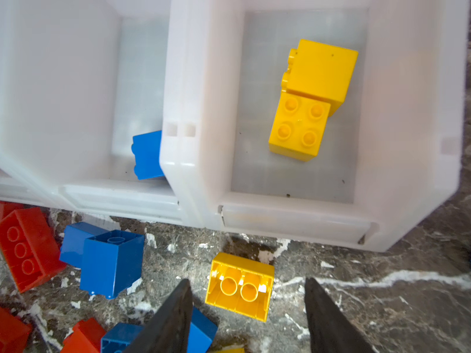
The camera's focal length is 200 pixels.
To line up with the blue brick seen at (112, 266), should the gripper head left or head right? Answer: Left.
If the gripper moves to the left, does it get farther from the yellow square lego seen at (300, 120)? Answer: Yes.
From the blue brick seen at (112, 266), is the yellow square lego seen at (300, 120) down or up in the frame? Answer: Up.
